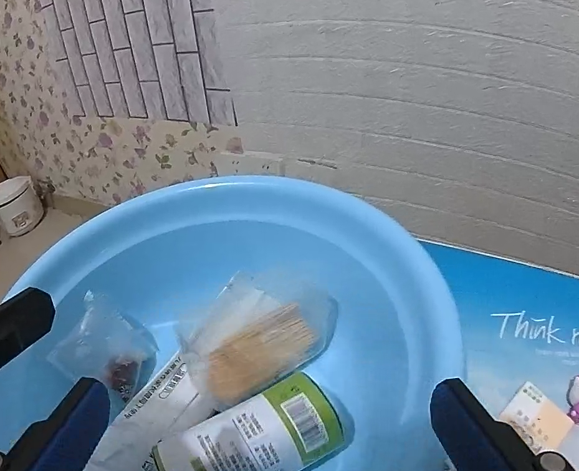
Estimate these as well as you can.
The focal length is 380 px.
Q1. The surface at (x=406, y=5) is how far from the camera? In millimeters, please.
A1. The depth is 540 millimeters.

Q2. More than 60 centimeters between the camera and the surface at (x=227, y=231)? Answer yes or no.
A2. No

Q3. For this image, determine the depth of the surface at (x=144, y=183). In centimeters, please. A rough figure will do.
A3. The depth is 117 centimeters.

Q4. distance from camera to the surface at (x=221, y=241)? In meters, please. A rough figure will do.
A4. Looks like 0.27 meters.

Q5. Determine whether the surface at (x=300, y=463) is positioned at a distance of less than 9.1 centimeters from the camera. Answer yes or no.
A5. No

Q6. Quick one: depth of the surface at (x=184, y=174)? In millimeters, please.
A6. Depth: 1056 millimeters.

